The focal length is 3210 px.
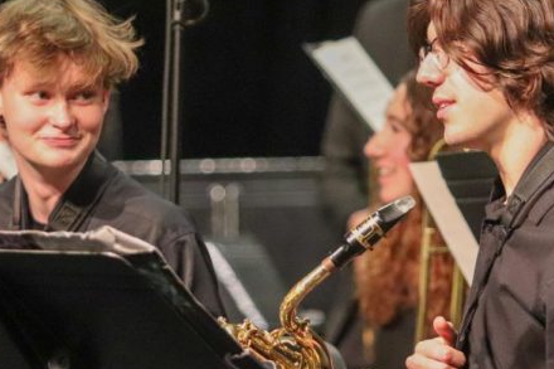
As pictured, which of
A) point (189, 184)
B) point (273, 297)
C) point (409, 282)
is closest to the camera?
point (409, 282)

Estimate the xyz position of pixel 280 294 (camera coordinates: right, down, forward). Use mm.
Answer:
(9, 326, 9579)

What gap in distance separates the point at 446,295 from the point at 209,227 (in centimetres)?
590

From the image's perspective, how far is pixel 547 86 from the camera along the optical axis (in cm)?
501

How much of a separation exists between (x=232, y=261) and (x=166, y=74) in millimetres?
2283

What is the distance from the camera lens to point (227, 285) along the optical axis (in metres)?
7.12

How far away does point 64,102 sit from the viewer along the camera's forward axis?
6.08 m

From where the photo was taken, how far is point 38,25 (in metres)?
6.08

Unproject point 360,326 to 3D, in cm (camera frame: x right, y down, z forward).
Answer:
(22, 37, 833)

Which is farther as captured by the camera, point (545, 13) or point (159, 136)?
point (159, 136)

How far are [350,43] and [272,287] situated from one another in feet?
4.89

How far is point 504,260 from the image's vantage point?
16.5ft

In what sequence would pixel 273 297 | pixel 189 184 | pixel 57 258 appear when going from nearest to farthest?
1. pixel 57 258
2. pixel 273 297
3. pixel 189 184

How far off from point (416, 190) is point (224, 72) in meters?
6.17

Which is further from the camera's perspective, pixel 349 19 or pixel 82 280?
pixel 349 19

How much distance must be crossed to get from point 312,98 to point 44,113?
7756mm

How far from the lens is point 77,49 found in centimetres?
608

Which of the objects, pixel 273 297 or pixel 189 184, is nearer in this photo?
pixel 273 297

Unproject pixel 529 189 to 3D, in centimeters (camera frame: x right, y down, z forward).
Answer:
(40, 1, 504)

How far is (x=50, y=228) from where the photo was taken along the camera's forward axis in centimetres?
616

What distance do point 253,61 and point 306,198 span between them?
0.70 m

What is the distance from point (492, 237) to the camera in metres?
5.17

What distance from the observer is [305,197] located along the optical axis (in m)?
13.5
